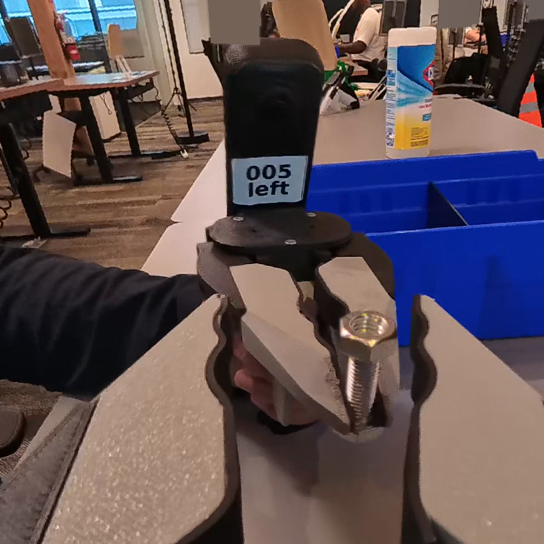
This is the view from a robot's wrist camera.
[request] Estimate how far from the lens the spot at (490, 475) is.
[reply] 0.070 m
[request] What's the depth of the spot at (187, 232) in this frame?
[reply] 0.686 m
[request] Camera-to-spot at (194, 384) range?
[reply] 0.096 m
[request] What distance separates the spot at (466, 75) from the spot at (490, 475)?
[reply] 5.623 m
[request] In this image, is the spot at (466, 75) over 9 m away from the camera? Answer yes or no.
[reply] No
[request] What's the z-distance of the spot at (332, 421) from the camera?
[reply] 0.153 m
